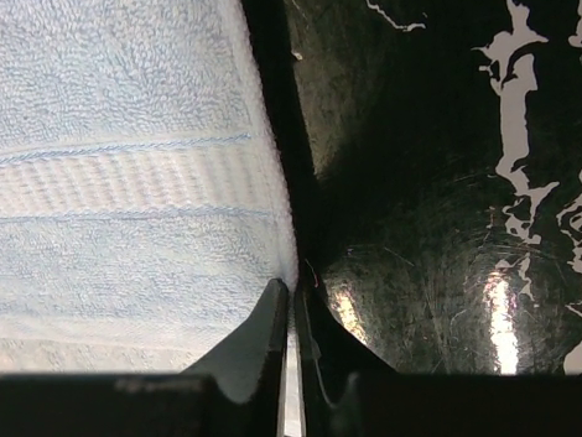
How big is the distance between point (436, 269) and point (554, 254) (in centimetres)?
3.1

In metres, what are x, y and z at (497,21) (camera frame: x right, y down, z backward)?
(0.042, -0.040, -0.098)

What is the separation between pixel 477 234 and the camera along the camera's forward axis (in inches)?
5.05

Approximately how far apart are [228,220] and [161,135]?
3.2 centimetres

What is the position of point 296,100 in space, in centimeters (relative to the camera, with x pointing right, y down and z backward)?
(0.1, -2.9, -12.0)

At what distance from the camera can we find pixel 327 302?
0.158m

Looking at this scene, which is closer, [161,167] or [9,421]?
[9,421]

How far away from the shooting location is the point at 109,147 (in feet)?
0.470

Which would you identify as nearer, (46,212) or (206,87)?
(206,87)

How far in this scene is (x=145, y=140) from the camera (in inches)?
5.46

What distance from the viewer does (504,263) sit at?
0.131 m

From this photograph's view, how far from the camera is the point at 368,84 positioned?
0.113 meters

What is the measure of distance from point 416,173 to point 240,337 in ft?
0.197

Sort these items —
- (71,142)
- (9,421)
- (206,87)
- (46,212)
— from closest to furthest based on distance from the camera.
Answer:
(9,421) < (206,87) < (71,142) < (46,212)

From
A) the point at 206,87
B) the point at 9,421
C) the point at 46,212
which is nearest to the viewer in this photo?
the point at 9,421

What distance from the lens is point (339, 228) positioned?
13.9 cm

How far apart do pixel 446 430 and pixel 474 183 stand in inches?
3.87

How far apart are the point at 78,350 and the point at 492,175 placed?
0.617 feet

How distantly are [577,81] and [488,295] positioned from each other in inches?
2.52

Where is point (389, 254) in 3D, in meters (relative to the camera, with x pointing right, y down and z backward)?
(0.029, 0.010, -0.140)

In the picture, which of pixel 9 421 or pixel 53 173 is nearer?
pixel 9 421

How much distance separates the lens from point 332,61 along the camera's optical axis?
0.112m

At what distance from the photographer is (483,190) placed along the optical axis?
0.120 meters
